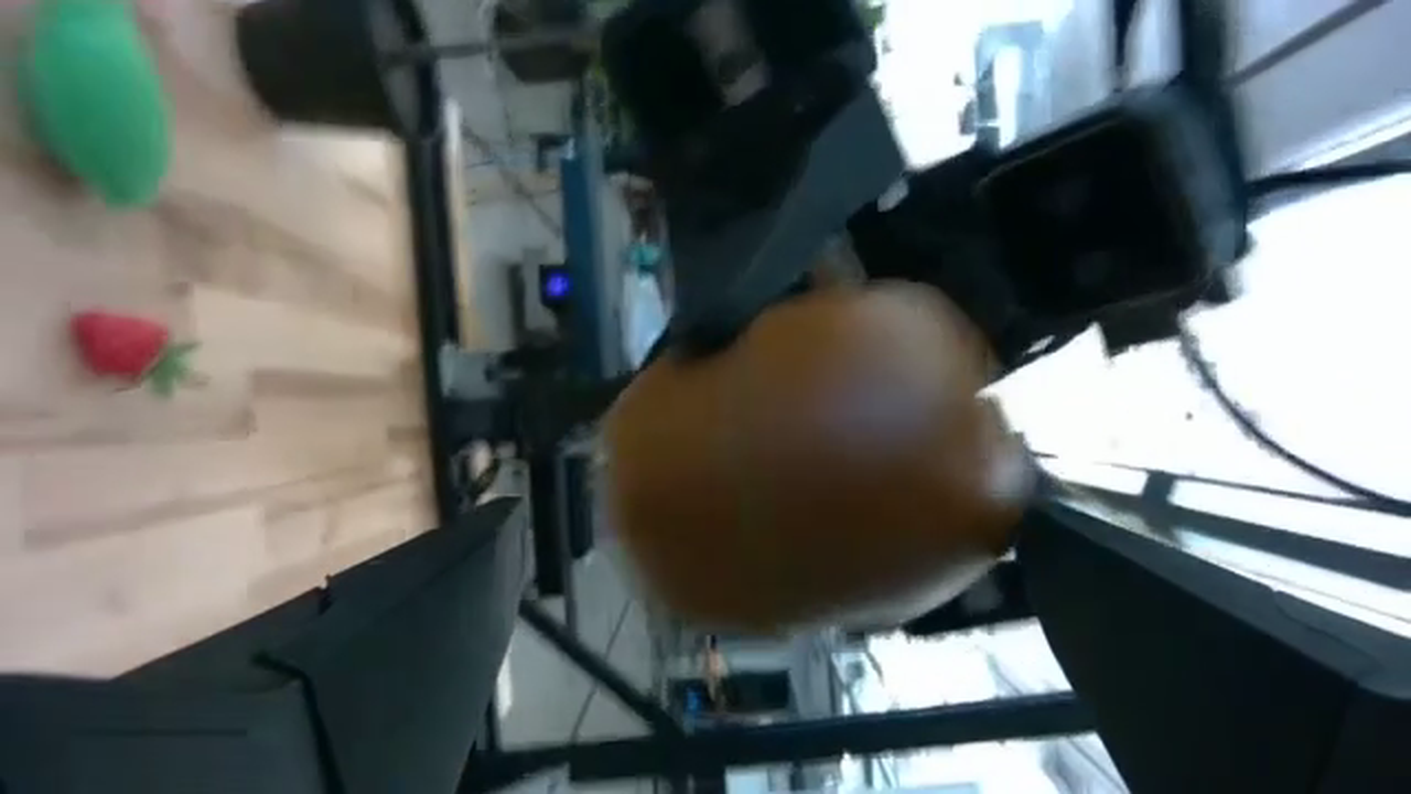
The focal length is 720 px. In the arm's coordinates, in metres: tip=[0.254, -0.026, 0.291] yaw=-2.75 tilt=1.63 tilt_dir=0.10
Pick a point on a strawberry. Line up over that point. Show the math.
Strawberry: pixel (128, 351)
Where the gripper would land: (637, 535)
Offset right in the image ~ -0.219 m
Offset up in the image ~ 0.094 m
Image right, in the arm's axes = (cos(yaw), sin(yaw)) = (cos(-2.75), sin(-2.75)) = (-0.924, -0.382)
Image up, in the arm's axes = (-sin(yaw), cos(yaw)) = (0.382, -0.924)
Move = offset right * image right + offset up * image up = -0.219 * (-0.924, -0.382) + 0.094 * (0.382, -0.924) = (0.238, -0.003) m
Goal = tip + move = (0.254, -0.026) + (0.238, -0.003) = (0.492, -0.029) m
Distance to move = sqrt(0.238**2 + (-0.003)**2) = 0.238 m
Lined up already (within 0.02 m)? 0.238 >= 0.02, so no
